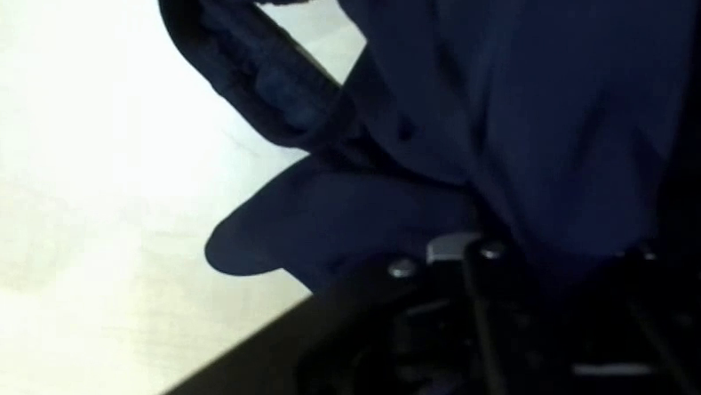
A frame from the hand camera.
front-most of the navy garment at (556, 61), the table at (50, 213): the navy garment
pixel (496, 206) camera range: 14.7 centimetres
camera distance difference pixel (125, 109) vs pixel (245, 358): 15.7 centimetres
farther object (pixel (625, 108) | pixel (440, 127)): pixel (440, 127)
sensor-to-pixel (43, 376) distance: 29.9 centimetres
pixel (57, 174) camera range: 27.1 centimetres
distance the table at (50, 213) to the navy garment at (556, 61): 21.9 centimetres
